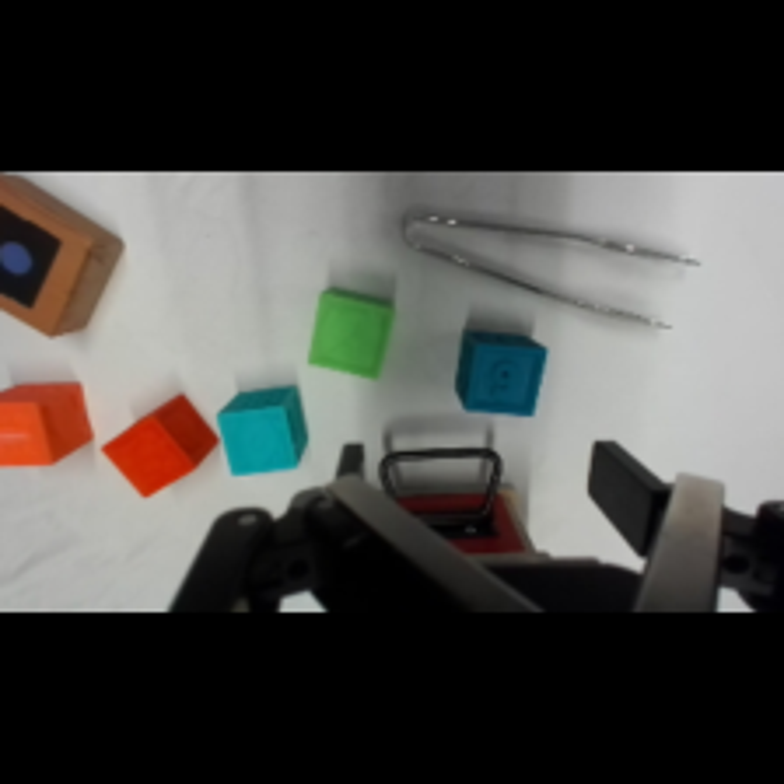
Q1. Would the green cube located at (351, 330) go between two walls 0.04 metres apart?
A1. No

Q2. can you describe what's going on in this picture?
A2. a robot gripper is over a white surface scattered with colourful blocks in green, blue, teal, red and orange. there's also a pair of metal tongs, a brown block with a black panel and blue dot, and a red and black object with a wire-like handle near the gripper.

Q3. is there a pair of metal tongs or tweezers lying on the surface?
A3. yes, there is

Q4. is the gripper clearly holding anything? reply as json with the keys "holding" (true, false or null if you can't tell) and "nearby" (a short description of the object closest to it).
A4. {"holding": null, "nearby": "red and black object with a black wire-like handle"}

